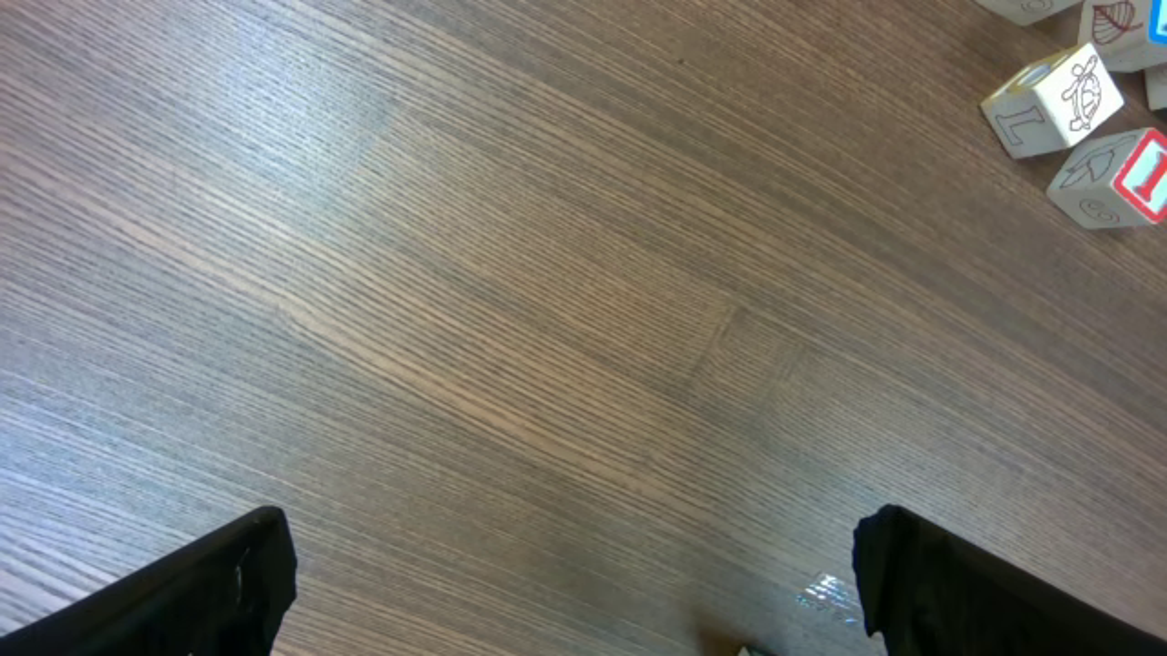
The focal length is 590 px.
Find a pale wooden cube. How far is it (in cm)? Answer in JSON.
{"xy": [1107, 188], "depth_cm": 24.6}
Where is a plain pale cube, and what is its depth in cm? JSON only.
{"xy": [1060, 97], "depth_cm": 23.5}
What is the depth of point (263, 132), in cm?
22.7
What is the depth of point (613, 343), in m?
0.25
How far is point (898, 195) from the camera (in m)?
0.26
